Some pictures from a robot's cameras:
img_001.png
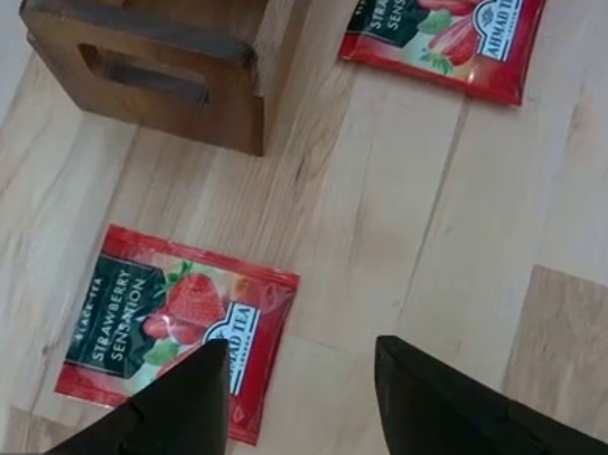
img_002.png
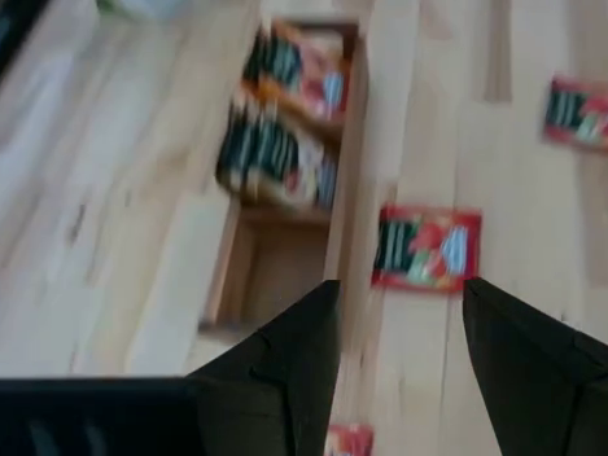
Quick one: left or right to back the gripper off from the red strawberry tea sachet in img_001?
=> right
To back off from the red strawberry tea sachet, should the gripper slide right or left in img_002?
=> left
